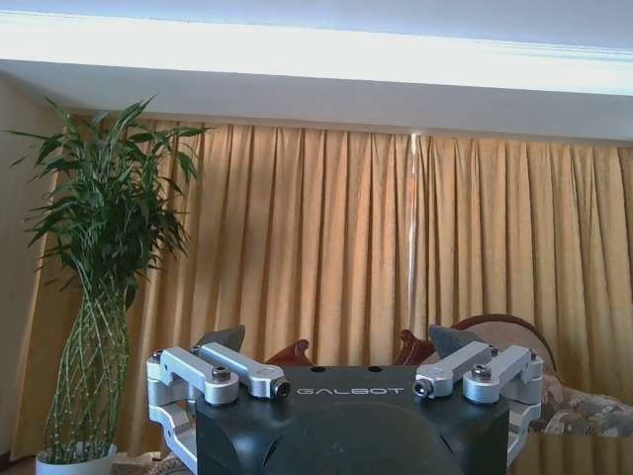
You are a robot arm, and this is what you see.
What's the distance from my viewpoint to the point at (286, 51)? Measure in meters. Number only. 2.06
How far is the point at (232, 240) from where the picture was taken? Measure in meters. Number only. 2.72
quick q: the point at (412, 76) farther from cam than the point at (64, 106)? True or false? False
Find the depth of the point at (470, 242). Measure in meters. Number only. 2.80
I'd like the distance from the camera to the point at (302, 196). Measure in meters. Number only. 2.80
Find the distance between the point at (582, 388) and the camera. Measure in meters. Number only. 2.56
